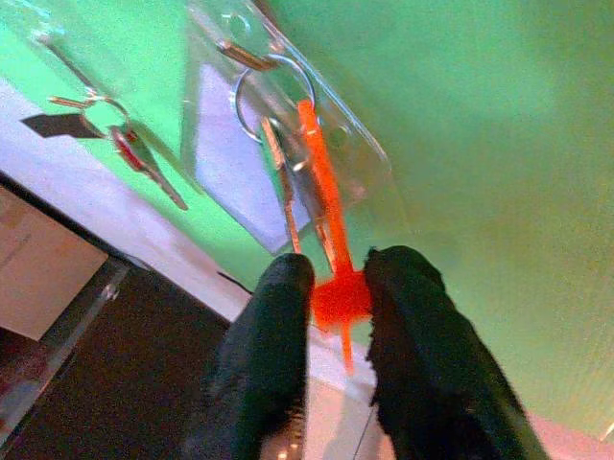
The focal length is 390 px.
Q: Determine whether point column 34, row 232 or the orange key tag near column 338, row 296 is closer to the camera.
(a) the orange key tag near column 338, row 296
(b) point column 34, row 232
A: a
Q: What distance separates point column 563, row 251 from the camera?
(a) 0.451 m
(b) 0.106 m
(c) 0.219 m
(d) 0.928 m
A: b
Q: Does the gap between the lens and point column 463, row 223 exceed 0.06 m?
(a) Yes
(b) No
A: a
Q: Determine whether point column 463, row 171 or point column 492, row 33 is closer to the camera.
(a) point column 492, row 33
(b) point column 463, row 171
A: a
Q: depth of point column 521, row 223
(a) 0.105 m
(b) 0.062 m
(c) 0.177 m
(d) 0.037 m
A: a
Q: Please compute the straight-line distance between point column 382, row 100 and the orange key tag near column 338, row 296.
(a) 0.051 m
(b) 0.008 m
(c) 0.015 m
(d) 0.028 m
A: a
